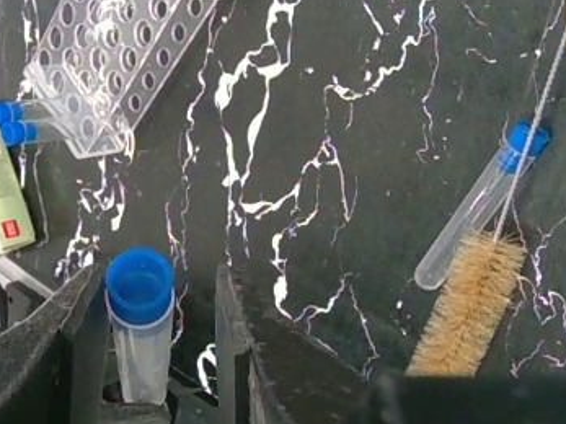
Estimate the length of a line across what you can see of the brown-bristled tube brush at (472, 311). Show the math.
Actual size ≈ 2.5 cm
Opposite edges: (439, 297), (499, 322)
Apparent size = √((499 − 439)² + (322 − 297)²) = 65 px
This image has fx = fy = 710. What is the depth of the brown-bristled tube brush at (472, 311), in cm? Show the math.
Depth = focal length × actual size / apparent size = 710 × 2.5 / 65 = 27.3 cm
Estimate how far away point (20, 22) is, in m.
0.51
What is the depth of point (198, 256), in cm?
42.2
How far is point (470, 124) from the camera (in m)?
0.29
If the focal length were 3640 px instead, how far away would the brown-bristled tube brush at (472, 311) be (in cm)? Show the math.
Depth = focal length × actual size / apparent size = 3640 × 2.5 / 65 = 140.0 cm
